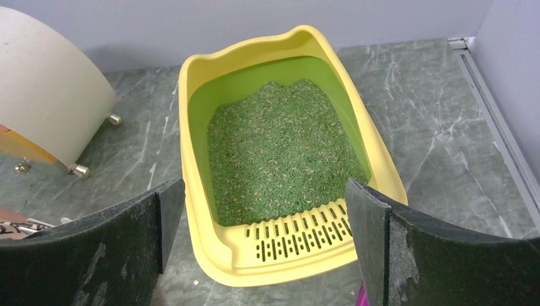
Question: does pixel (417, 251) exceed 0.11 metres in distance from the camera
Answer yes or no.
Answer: no

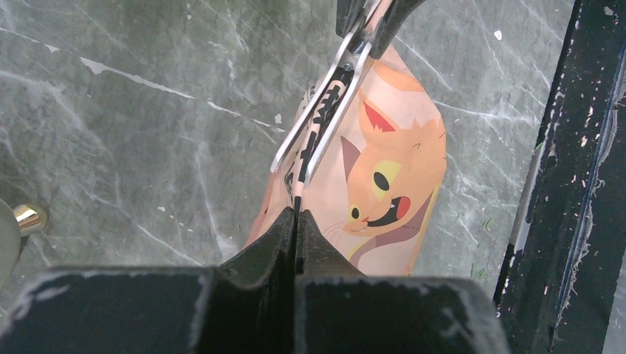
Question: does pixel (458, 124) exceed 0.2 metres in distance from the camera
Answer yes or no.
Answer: yes

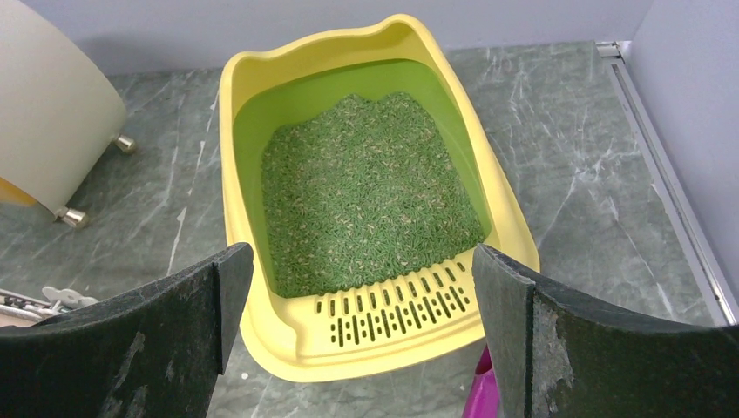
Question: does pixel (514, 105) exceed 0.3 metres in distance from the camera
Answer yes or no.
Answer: yes

